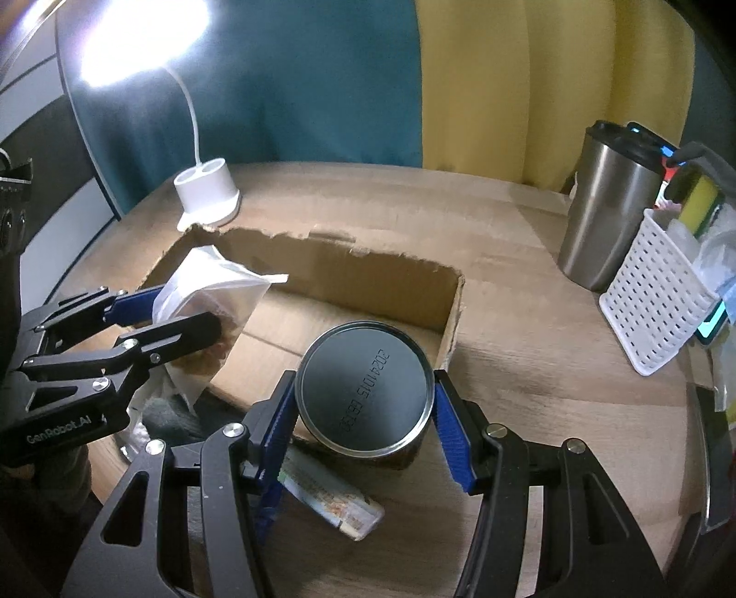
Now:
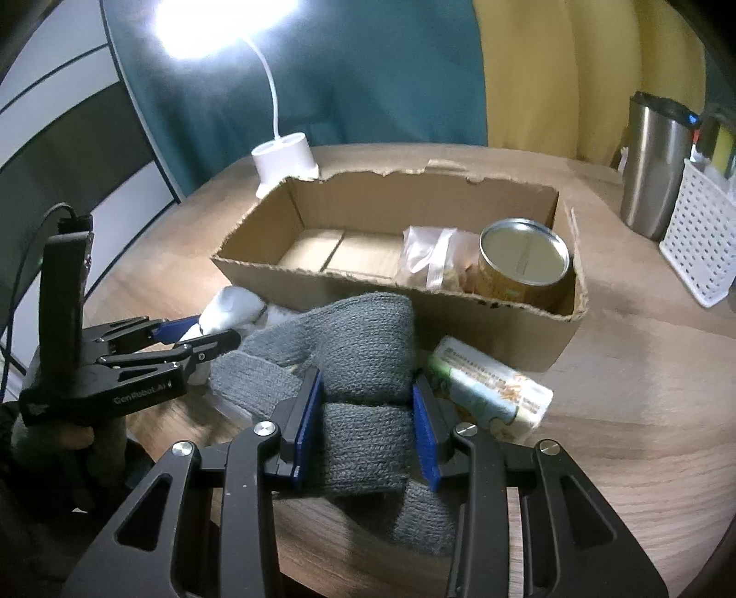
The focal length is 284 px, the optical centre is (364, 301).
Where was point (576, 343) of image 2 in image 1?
hidden
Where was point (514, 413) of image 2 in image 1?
[337, 526]
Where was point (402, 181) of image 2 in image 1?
[288, 244]
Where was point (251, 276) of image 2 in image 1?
hidden
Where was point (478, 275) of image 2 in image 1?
hidden
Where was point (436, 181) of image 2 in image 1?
[321, 248]
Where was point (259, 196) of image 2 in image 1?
[179, 229]
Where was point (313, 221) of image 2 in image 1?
hidden
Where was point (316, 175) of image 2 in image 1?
[235, 205]
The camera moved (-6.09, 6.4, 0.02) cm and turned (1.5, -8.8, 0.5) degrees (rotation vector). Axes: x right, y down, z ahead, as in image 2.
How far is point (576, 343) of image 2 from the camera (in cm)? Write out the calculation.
Match in image 1: hidden, so can't triangulate
Depth ≈ 15.8 cm
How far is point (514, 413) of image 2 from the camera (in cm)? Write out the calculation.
Match in image 1: (337, 526)
Lens distortion: too large to triangulate
Depth ≈ 10.5 cm
